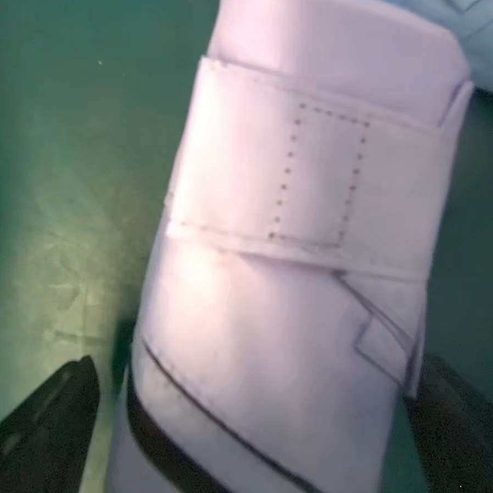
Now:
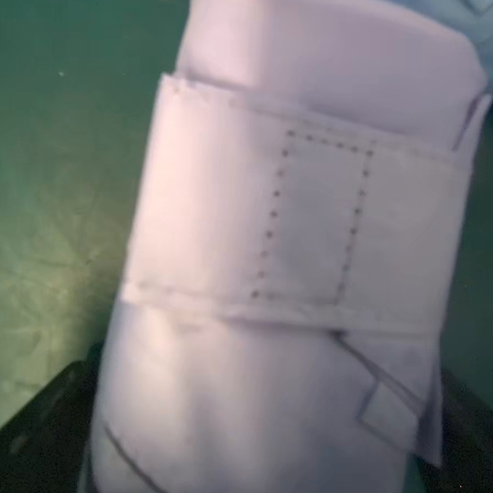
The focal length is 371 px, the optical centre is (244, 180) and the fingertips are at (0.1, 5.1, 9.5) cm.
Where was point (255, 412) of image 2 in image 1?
[269, 335]
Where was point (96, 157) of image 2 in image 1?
[128, 138]
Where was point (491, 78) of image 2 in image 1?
[474, 68]
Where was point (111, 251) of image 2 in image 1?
[140, 218]
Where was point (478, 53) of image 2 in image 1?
[462, 46]
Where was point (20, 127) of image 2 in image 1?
[63, 110]
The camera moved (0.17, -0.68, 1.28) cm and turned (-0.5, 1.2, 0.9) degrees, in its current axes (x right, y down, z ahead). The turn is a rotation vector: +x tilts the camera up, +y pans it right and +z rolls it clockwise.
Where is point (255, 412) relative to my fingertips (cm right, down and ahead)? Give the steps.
In image 1: (269, 335)
Lens distortion: small
With the camera's turn undone = (269, 335) rotated by (0.5, -1.2, -0.9) degrees = (264, 331)
Disparity in y = 331 − 412 = -81 px
Pixels from centre = 331 − 180 = 151 px
Depth = (focal length × move down − pixels from centre × move ahead) / disparity = (371 × (-0.68) − 151 × 1.28) / (-81) = (-252.28 − 193.28) / (-81) = -445.56 / (-81) = 5.5 cm
Right of the camera ≈ 0.2 cm
Down from the camera ≈ 3.2 cm
From the fingertips = (right, down, depth) − fingertips = (0.2, 3.2, 5.5) − (0.1, 5.1, 9.5) = (0.1, -1.9, -4.0) cm
Would the fingertips close on that exact spot? no
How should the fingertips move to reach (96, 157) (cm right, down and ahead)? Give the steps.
In image 1: (128, 138)
Lens distortion: small
With the camera's turn undone = (128, 138) rotated by (0.5, -1.2, -0.9) degrees = (119, 136)
Disparity in x = 119 − 96 = 23 px
Pixels from centre = 119 − 244 = -125 px
Depth = (focal length × move right − pixels from centre × move ahead) / disparity = (371 × 0.17 − (-125) × 1.28) / 23 = (63.07 − (-160)) / 23 = 223.07 / 23 = 9.7 cm
Right of the camera = (x − centre x) × depth / focal length = (96 − 244) × 9.7 / 371 = -3.9 cm
Down from the camera = (y − centre y) × depth / focal length = (157 − 180) × 9.7 / 371 = -0.6 cm
From the fingertips = (right, down, depth) − fingertips = (-3.9, -0.6, 9.7) − (0.1, 5.1, 9.5) = (-4.0, -5.7, 0.2) cm
Would the fingertips close on that exact spot? no
